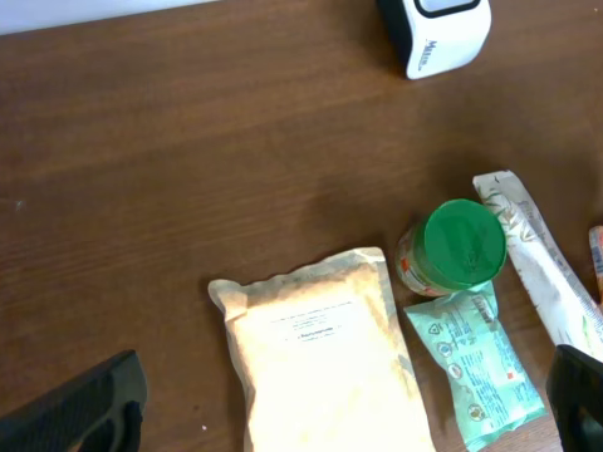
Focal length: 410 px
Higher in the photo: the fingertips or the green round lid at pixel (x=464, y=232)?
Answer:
The green round lid at pixel (x=464, y=232)
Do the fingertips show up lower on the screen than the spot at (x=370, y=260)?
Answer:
Yes
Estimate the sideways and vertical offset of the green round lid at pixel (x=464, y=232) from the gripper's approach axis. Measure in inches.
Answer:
Right by 3.4 in, then down by 2.6 in
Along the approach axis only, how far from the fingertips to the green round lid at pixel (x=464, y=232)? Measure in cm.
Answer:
20.0 cm
